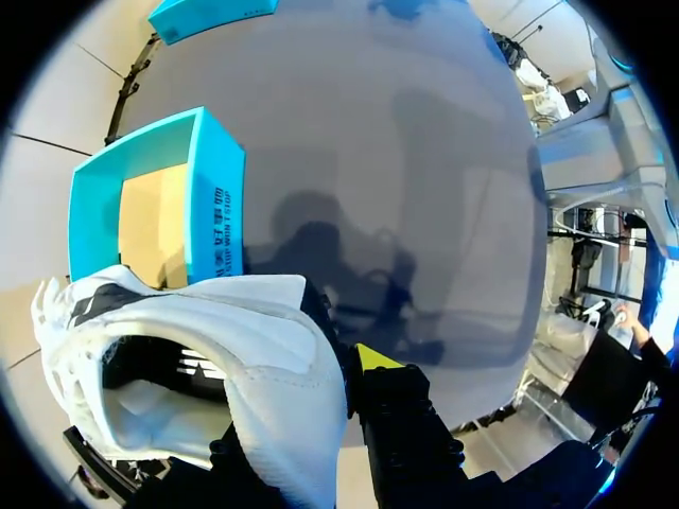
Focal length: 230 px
What's the camera depth reading for point <214, 264>, in millimeters?
Answer: 223 mm
What's the camera depth reading for point <344, 195>, in millimeters?
Answer: 317 mm
What's the camera depth reading for point <425, 246>, in millimeters?
Answer: 334 mm
What's the camera depth reading for point <168, 181>, in millimeters?
Answer: 283 mm
What's the camera depth reading for point <379, 339>, in millimeters?
Answer: 344 mm
What's the camera depth reading for point <343, 336>, in millimeters?
Answer: 339 mm
Please compute the straight-line distance between point <425, 246> and point <515, 150>. In millimeters, please.
Answer: 330 mm
